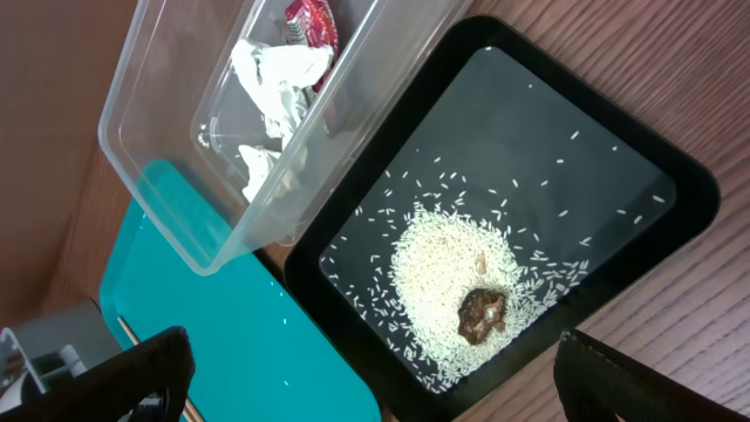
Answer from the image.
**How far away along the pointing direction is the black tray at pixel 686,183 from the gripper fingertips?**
Depth-wise, along the approach, the black tray at pixel 686,183 lies in front of the fingers by 5.7 in.

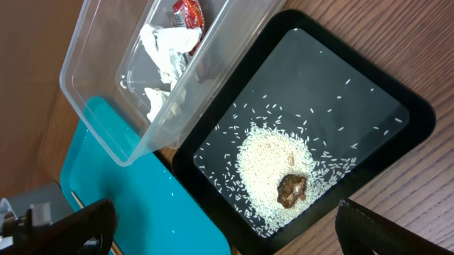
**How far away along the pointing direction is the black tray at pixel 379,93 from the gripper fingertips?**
Depth-wise, along the approach, the black tray at pixel 379,93 lies in front of the fingers by 6.5 in.

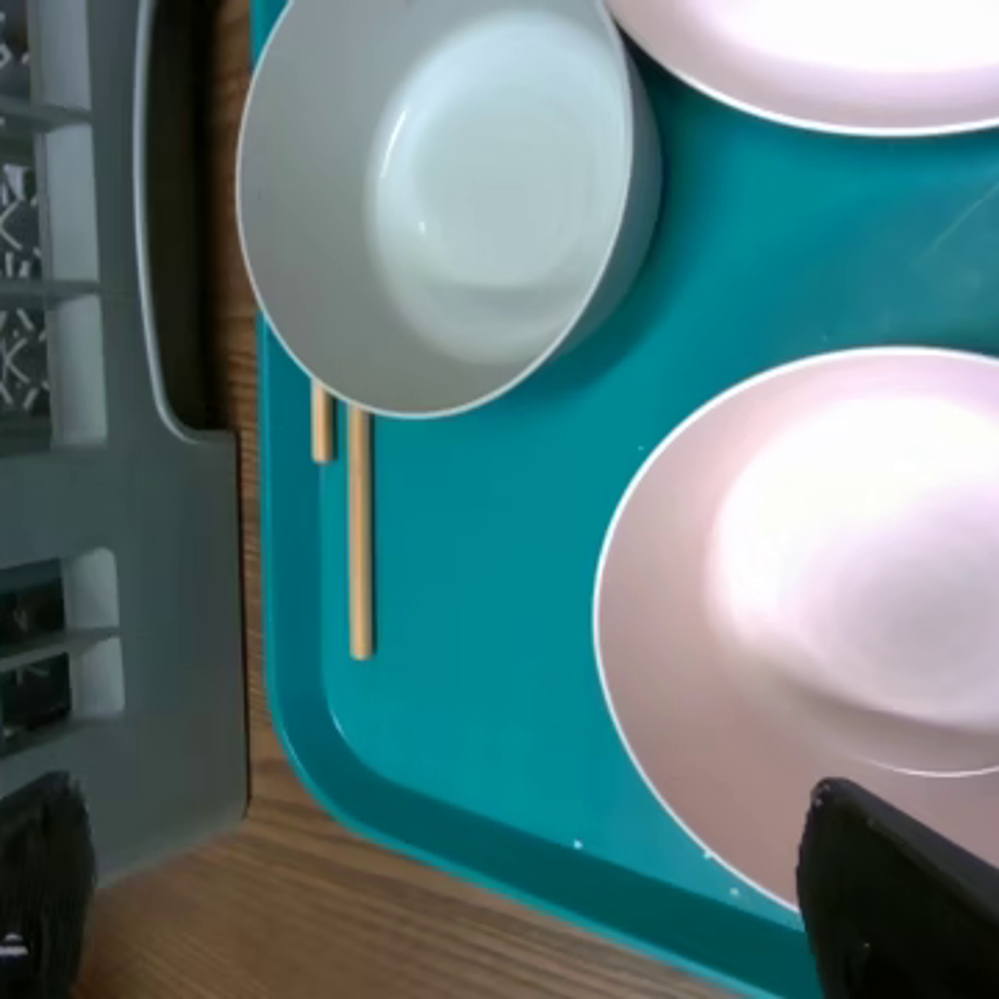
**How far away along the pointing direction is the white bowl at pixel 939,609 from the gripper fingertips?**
Depth-wise, along the approach, the white bowl at pixel 939,609 lies in front of the fingers by 4.1 in.

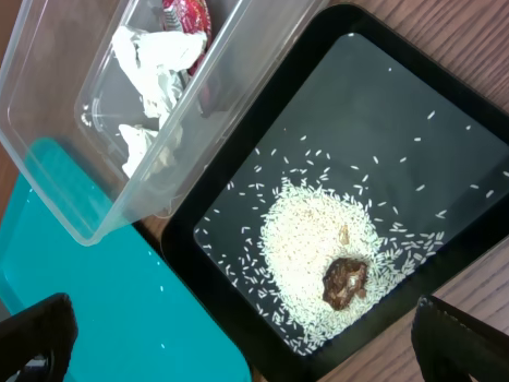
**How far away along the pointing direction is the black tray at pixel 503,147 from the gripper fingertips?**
Depth-wise, along the approach, the black tray at pixel 503,147 lies in front of the fingers by 6.2 in.

